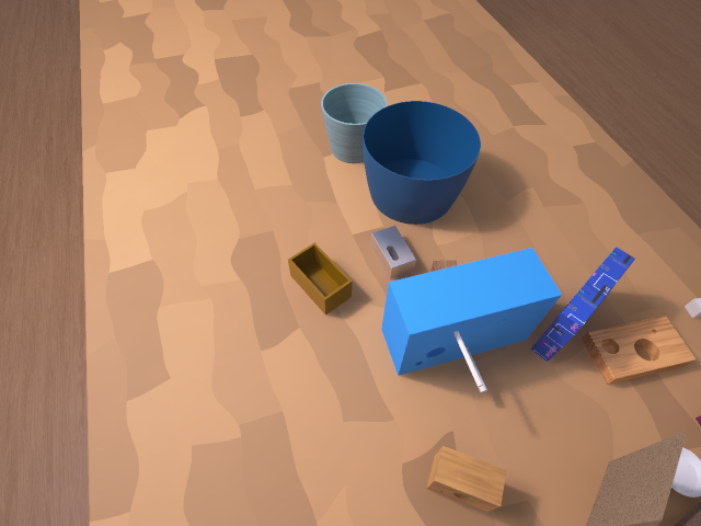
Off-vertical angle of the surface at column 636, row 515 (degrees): 0°
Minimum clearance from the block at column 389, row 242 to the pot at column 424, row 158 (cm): 2 centimeters
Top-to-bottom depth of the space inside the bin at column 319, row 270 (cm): 4 centimeters
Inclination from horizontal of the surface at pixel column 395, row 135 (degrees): 81°
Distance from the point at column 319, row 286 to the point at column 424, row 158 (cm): 29 centimeters
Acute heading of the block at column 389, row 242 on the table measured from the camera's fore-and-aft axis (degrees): 24°
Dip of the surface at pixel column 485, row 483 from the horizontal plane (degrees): 0°
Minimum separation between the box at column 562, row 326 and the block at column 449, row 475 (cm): 16 centimeters
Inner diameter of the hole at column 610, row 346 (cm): 2 centimeters
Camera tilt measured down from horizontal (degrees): 56°
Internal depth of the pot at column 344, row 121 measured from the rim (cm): 8 centimeters
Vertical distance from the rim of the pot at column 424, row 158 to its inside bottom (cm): 10 centimeters
